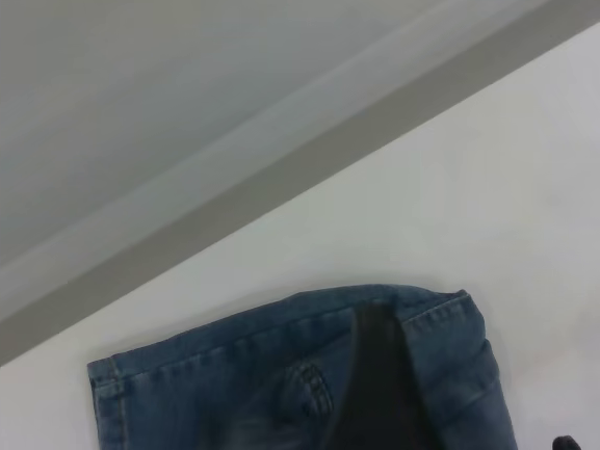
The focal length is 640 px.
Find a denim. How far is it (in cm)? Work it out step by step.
Position in the image: (254, 379)
Edge pixels: (88, 367), (497, 367)
Size in pixels = 497 − 88 = 409 px
Physical size ≈ 29.2 cm
Depth = focal length × physical size ÷ size in pixels = 640 × 29.2 ÷ 409 = 45.7 cm
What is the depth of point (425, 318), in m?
0.456
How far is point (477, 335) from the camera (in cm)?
44.8
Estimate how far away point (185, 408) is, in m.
0.450
